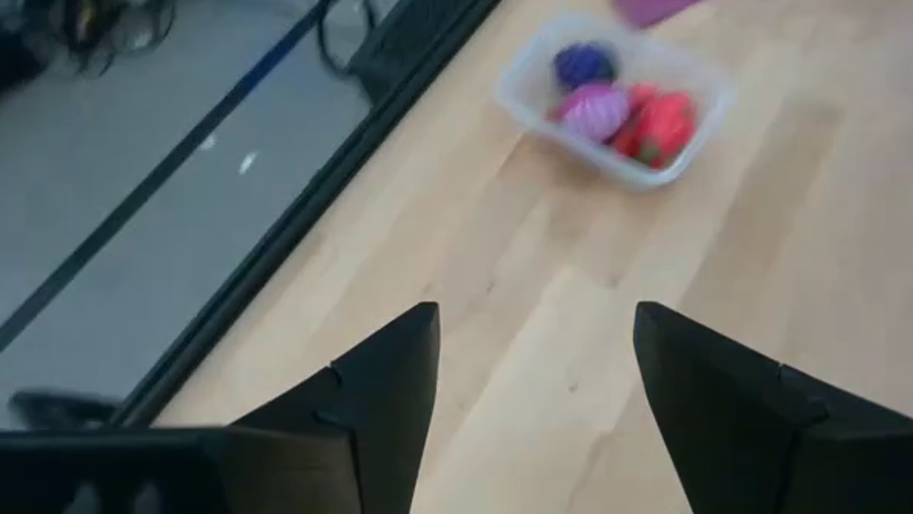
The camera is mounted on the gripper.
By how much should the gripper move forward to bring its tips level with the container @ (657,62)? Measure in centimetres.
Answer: About 41.8 cm along the axis.
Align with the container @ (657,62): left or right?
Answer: Right!
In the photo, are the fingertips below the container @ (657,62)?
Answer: Yes.
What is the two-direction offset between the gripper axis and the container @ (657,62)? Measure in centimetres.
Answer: Move 14.5 cm to the right and 5.5 cm up.
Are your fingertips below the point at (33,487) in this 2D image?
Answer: No.
